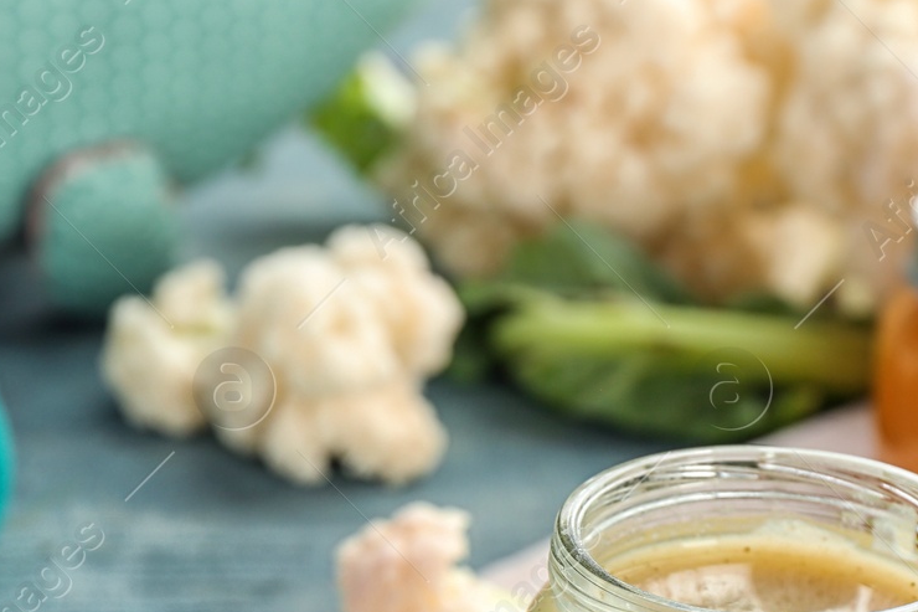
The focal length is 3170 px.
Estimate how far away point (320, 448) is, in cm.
59.9
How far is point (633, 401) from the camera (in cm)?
62.1
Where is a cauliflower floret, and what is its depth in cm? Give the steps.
Pixel: (299, 355)
Endpoints: (104, 359), (449, 351)
Apparent span = √((449 − 104)² + (359 − 351)²) = 345 px
Physical span ≈ 6.6 cm
Depth = focal length × physical span ÷ apparent span = 3170 × 6.6 ÷ 345 = 60.6 cm
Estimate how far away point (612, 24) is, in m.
0.63
